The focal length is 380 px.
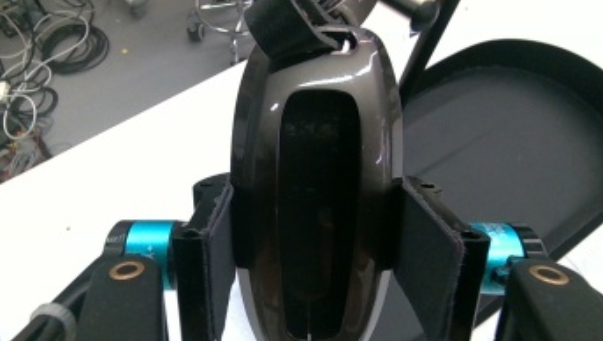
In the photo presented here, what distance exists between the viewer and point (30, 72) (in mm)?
1151

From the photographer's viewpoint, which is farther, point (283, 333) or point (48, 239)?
point (48, 239)

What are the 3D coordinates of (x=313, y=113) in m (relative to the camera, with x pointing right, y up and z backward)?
(0.002, 0.011, -0.073)

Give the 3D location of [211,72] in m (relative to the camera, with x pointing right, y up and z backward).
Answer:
(-0.279, 0.301, -1.177)

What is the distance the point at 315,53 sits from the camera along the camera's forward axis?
75 millimetres

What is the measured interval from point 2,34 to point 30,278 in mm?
1371

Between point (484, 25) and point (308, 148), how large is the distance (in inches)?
14.39

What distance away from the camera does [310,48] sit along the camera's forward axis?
74mm

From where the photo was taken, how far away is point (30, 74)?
45.23 inches

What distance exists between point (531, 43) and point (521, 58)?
1.5 cm

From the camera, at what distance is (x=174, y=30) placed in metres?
1.266

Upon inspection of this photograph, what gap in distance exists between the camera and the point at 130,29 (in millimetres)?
1270

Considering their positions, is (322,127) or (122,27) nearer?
(322,127)

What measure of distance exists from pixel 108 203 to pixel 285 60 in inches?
9.95

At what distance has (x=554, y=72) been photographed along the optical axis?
0.329 meters

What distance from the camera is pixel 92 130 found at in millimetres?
1069

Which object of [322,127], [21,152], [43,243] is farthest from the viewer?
[21,152]
